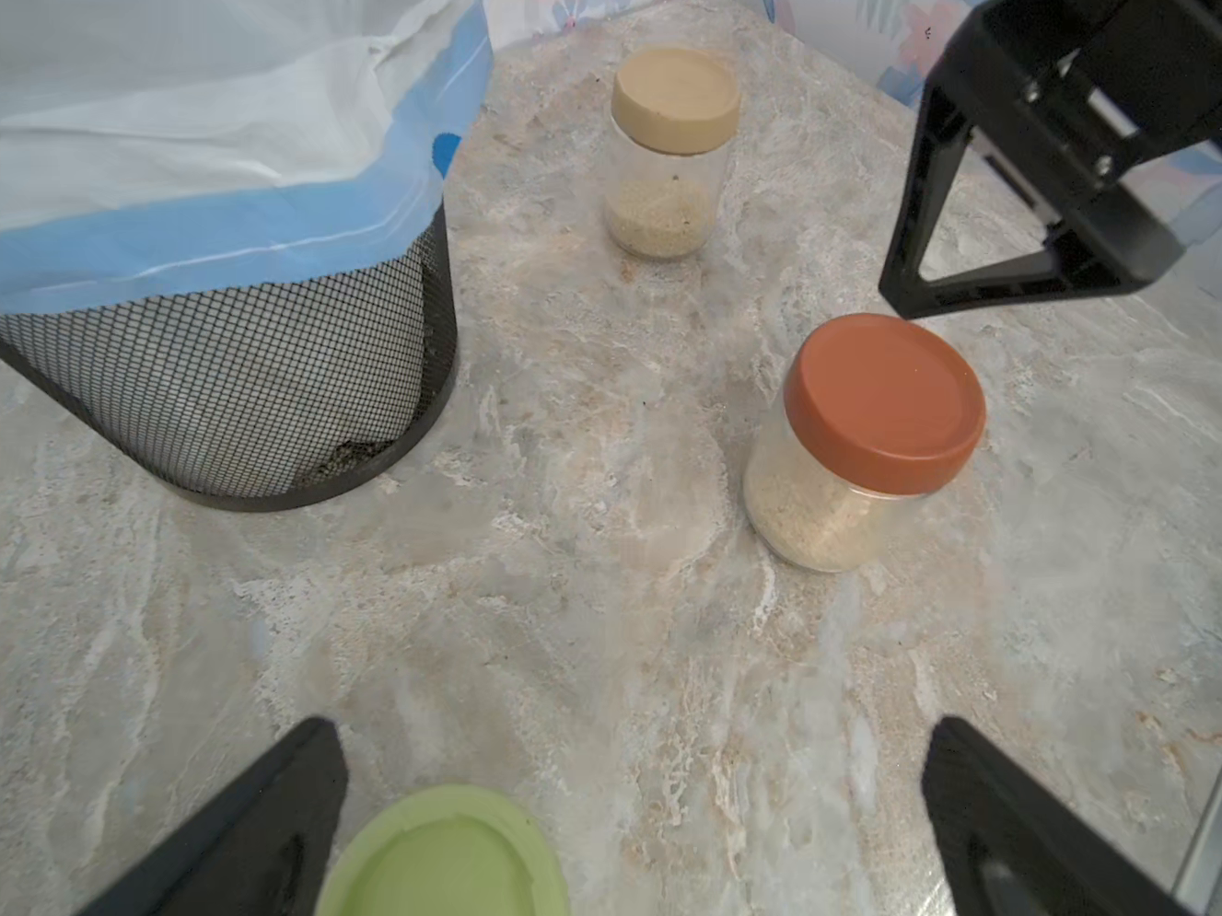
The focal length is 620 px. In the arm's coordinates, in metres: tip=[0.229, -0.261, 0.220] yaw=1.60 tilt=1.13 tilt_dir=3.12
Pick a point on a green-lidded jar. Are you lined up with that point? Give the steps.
Green-lidded jar: at (443, 864)
Where the gripper would land, going straight down: (591, 843)
Error right in the image ≈ -0.049 m
Error up in the image ≈ -0.009 m
Image right, in the arm's axes = (cos(yaw), sin(yaw)) = (cos(1.60), sin(1.60)) = (-0.029, 1.000)
Image up, in the arm's axes = (-sin(yaw), cos(yaw)) = (-1.000, -0.029)
Move = error right × image right + error up × image up = -0.049 × (-0.029, 1.000) + (-0.009) × (-1.000, -0.029) = (0.010, -0.049) m
New position = tip + move = (0.229, -0.261) + (0.010, -0.049) = (0.239, -0.310) m
Length of the move = √(0.010² + (-0.049)²) = 0.050 m
Lined up (within 0.02 m)? 0.050 ≥ 0.02, so no
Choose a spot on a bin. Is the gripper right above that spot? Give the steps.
Bin: at (223, 401)
Where the gripper would land, going straight down: (591, 843)
Error right in the image ≈ -0.165 m
Error up in the image ≈ 0.141 m
Image right, in the arm's axes = (cos(yaw), sin(yaw)) = (cos(1.60), sin(1.60)) = (-0.029, 1.000)
Image up, in the arm's axes = (-sin(yaw), cos(yaw)) = (-1.000, -0.029)
Move = error right × image right + error up × image up = -0.165 × (-0.029, 1.000) + 0.141 × (-1.000, -0.029) = (-0.136, -0.169) m
New position = tip + move = (0.229, -0.261) + (-0.136, -0.169) = (0.093, -0.430) m
Length of the move = √((-0.136)² + (-0.169)²) = 0.217 m
Lined up (within 0.02 m)? 0.217 ≥ 0.02, so no
